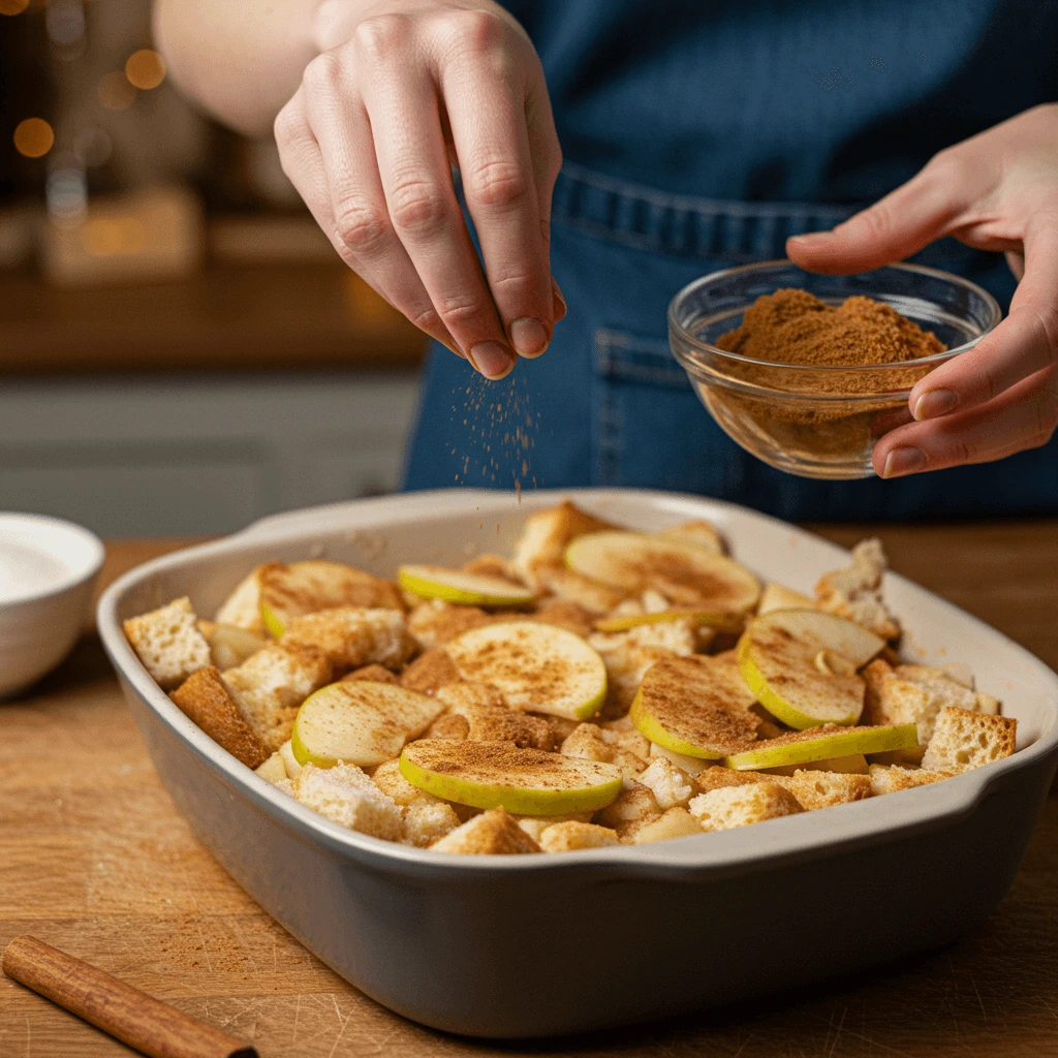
Tell me the distance between the camera and the green apple slice located at [510, 777]. Use inches. Roughly is fine.

23

What distance separates the bread cube located at [353, 635] from the glass bowl located at [814, 394] in inches? Roughly is fine.

7

Point [781, 138] further away than the bread cube located at [353, 635]?

Yes

The glass bowl located at [814, 394] — depth in inches? Roughly is fine.

23

In this picture, how far from the camera is point [904, 84] in inches? Roughly is fine.

31

Give me the depth of point [725, 624]. Use inches. Roughly is fine.

28

At what distance from the camera does point [933, 6] appear in inches? Roughly is fine.

31

How far from point [933, 6] is the green apple slice located at [510, 777] in inches? Roughly is fine.

15

